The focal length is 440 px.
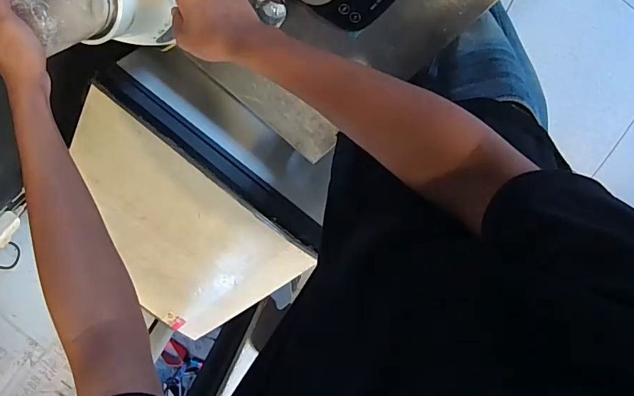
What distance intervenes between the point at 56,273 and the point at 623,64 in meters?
1.547

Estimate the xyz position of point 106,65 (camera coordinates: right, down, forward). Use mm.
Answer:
(-355, -227, 659)

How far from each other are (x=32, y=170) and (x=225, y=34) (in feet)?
0.721

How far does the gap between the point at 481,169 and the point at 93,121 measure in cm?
64.0

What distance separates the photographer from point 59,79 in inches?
29.33

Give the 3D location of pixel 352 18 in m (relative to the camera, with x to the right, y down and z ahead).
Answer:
(0.051, -0.233, 0.536)

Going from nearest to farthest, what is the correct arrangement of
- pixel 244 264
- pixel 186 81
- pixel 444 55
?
pixel 444 55 → pixel 186 81 → pixel 244 264

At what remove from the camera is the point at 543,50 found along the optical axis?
112.8 centimetres

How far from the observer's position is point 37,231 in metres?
0.319

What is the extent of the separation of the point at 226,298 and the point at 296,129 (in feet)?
1.373

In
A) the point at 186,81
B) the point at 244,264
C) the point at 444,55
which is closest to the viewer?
the point at 444,55

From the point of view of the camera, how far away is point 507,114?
44.3 cm

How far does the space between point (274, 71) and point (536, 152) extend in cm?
28.3

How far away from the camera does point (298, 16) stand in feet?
1.817

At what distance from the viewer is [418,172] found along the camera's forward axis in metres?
0.341

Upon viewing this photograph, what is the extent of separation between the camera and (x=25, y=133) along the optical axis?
329mm

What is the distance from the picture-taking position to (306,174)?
0.806m

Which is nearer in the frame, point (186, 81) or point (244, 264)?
point (186, 81)

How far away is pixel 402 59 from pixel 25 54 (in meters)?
0.461

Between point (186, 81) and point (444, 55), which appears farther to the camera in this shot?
point (186, 81)

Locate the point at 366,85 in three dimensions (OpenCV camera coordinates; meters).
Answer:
(0.043, -0.094, 0.357)

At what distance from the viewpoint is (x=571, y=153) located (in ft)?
4.301
